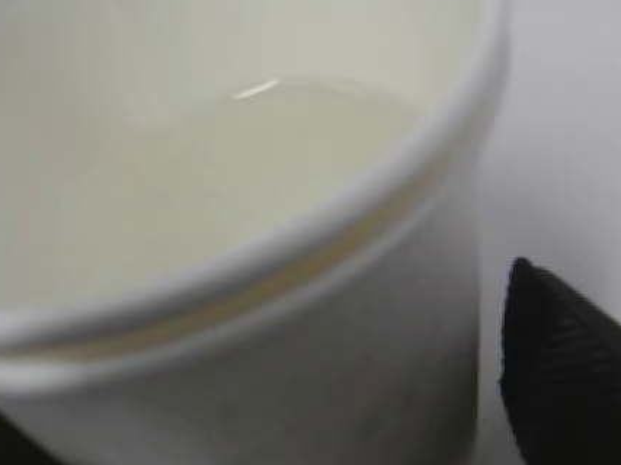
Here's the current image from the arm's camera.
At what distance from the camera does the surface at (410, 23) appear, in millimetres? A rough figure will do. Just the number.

96

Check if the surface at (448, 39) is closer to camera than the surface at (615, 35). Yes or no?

yes

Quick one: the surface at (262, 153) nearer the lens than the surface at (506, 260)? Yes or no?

yes

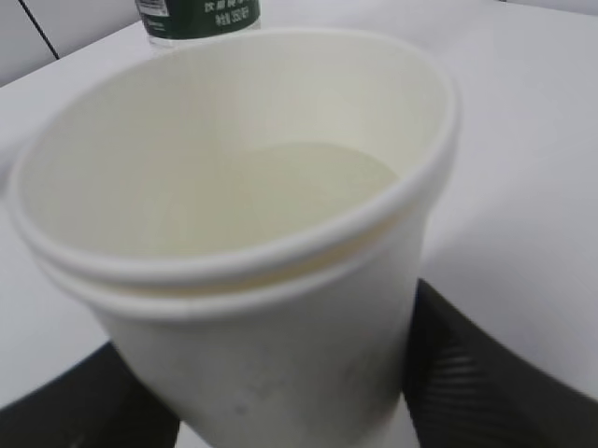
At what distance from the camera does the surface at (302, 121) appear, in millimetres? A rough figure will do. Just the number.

113

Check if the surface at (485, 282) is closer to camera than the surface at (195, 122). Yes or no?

no

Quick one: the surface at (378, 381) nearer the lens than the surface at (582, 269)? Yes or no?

yes

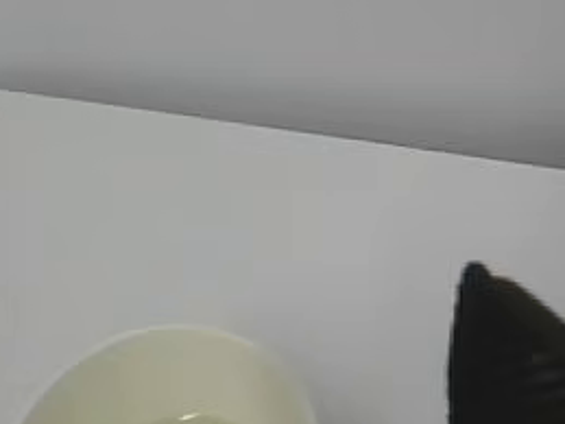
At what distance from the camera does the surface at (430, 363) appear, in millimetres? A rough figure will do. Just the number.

363

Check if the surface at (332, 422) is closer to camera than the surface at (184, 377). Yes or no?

no

